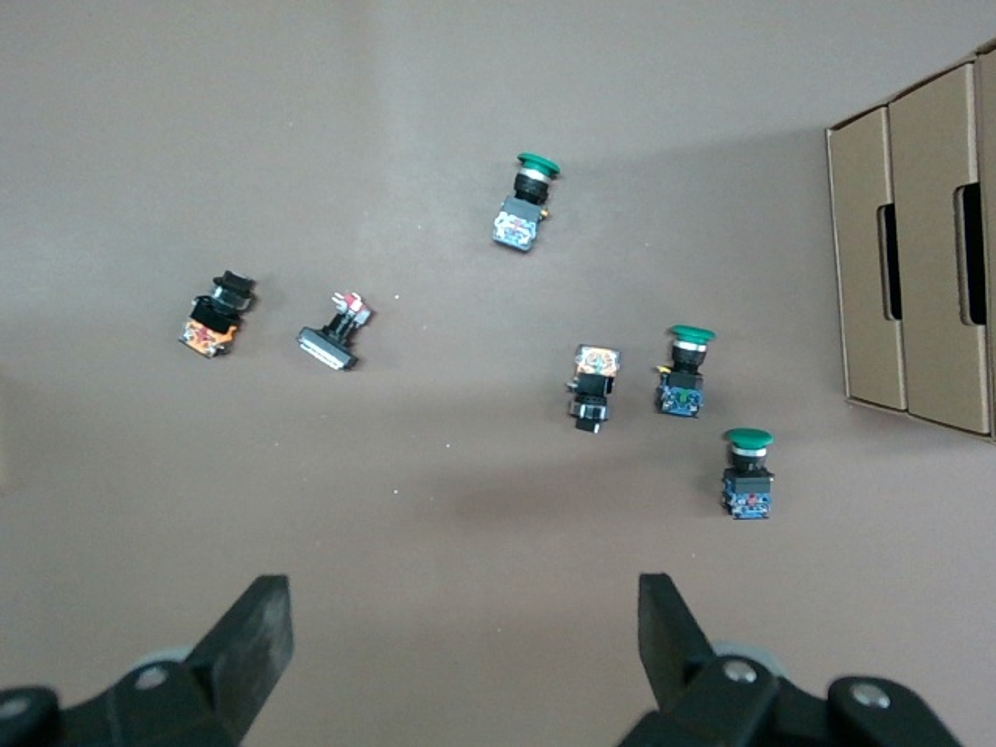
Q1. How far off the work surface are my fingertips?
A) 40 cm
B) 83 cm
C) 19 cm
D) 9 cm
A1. A

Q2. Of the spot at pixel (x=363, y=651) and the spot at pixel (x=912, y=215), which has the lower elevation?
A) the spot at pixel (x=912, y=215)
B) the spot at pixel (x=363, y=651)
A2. B

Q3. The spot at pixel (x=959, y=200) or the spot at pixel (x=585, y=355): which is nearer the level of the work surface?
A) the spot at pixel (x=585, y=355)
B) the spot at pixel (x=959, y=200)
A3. A

